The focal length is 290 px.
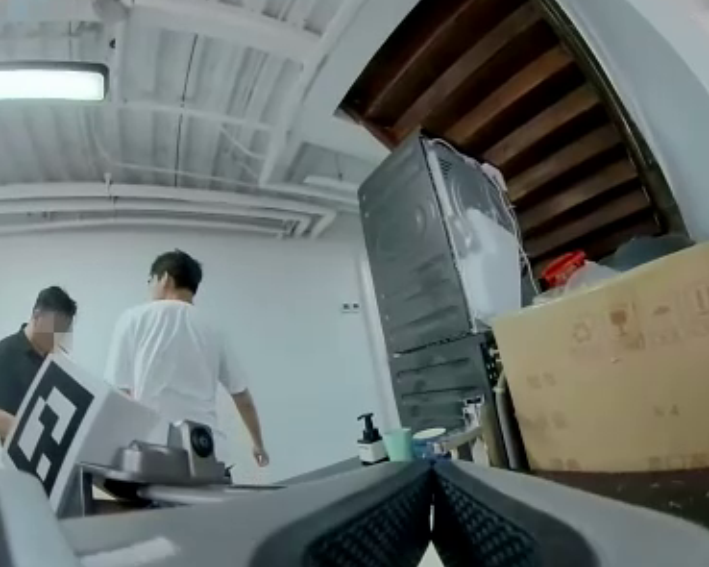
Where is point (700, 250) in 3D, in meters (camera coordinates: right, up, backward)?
(0.403, 0.058, -0.194)

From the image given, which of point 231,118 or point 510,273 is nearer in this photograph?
point 510,273

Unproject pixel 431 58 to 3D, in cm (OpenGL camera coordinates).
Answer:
(33.8, 123.4, -136.7)

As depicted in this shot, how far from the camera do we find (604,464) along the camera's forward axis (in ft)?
0.939

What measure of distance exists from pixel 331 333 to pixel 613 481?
98.17 inches

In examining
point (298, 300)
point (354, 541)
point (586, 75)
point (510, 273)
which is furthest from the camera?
point (298, 300)

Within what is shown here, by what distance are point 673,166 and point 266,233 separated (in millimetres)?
2988

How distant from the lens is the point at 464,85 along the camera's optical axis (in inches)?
54.49

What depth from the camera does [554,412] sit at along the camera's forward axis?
37.0 cm

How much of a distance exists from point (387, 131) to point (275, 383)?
2.001m

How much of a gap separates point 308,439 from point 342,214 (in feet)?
6.880

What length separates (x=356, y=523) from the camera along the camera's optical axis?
0.063 meters

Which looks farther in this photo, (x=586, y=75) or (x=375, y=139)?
(x=375, y=139)

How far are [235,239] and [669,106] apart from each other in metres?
2.862

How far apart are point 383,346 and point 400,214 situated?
1923 mm

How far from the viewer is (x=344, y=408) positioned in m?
2.444

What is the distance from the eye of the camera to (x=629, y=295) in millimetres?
274

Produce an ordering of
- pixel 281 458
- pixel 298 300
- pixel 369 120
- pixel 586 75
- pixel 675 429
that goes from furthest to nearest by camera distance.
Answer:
1. pixel 298 300
2. pixel 281 458
3. pixel 369 120
4. pixel 586 75
5. pixel 675 429

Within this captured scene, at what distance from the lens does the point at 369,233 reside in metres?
1.320

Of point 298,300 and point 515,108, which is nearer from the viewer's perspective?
point 515,108

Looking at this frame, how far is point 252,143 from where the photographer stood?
2.093m

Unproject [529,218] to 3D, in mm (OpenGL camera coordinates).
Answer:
(1211, 504, -1811)

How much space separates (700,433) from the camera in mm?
174
